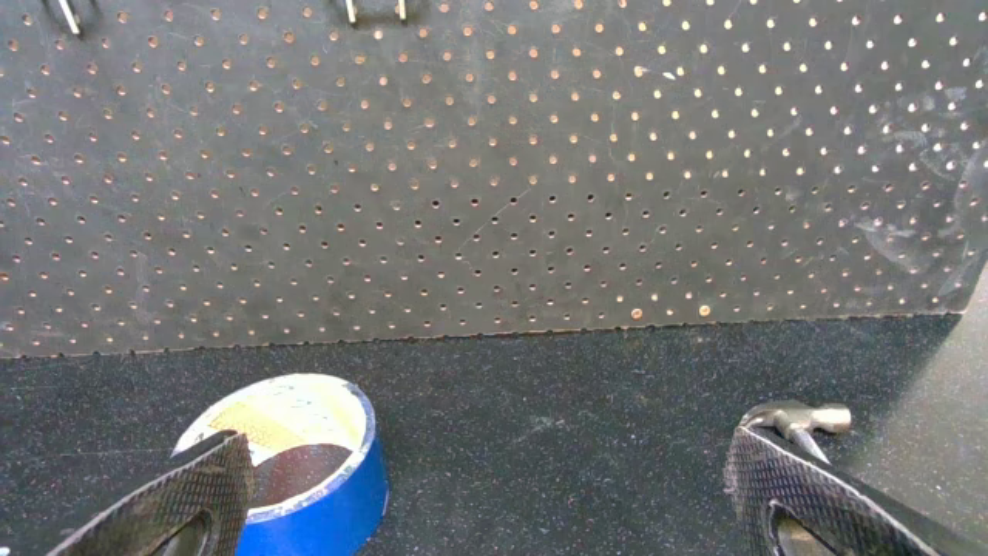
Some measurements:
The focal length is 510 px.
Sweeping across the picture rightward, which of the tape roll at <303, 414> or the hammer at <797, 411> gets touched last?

The hammer

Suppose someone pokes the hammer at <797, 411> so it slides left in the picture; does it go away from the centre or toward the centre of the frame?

Toward the centre

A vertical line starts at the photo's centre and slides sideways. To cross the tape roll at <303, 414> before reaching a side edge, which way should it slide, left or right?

Left

